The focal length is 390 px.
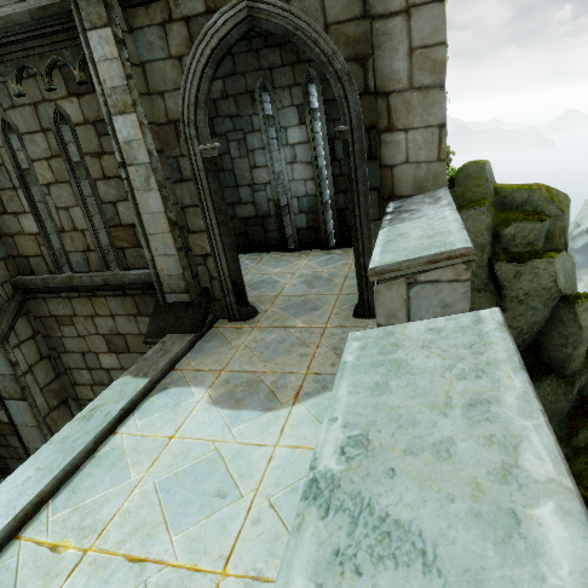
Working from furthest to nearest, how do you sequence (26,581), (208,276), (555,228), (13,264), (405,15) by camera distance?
1. (13,264)
2. (555,228)
3. (208,276)
4. (405,15)
5. (26,581)

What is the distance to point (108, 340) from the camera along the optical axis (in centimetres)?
727

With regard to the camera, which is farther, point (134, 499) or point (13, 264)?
point (13, 264)

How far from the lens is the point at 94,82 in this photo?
487 cm

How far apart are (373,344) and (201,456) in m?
2.57

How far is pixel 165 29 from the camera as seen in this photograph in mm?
4573

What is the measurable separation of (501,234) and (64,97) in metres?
7.09

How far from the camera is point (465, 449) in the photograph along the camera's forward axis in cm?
100

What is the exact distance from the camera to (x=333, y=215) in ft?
27.2

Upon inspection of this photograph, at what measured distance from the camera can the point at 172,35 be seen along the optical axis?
456cm

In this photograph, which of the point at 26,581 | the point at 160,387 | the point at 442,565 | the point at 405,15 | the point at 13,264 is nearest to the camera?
the point at 442,565

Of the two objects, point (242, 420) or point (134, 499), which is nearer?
point (134, 499)

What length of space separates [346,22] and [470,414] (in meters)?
4.34

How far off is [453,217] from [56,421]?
822 centimetres

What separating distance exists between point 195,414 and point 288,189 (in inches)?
217

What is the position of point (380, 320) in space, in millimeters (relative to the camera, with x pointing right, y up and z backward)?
(616, -179, -2679)

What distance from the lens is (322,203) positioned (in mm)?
8249

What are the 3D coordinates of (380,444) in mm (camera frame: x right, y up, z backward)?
(257, -438, -1129)

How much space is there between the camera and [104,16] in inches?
178

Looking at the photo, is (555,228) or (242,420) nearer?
(242,420)

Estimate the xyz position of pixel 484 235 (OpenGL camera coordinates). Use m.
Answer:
(3.42, 1.05, -6.61)

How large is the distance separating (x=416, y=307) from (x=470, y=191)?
5281 millimetres

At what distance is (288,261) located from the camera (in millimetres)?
8219
